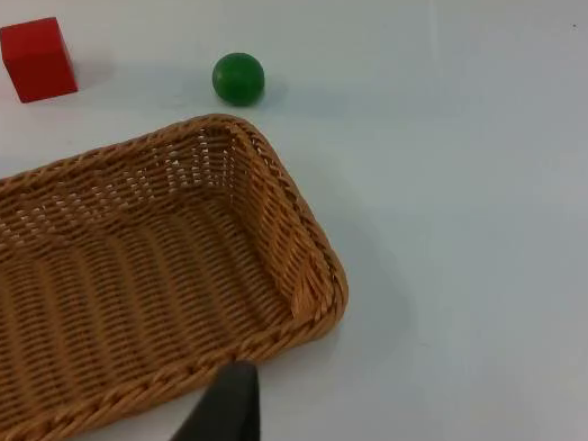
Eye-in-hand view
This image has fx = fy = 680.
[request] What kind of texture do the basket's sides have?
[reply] A woven texture
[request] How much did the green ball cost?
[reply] Can't tell from the photo
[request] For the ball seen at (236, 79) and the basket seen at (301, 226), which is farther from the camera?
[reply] The ball
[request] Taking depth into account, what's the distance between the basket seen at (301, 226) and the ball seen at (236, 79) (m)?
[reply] 0.20 m
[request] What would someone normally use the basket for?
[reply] Holding or carrying things
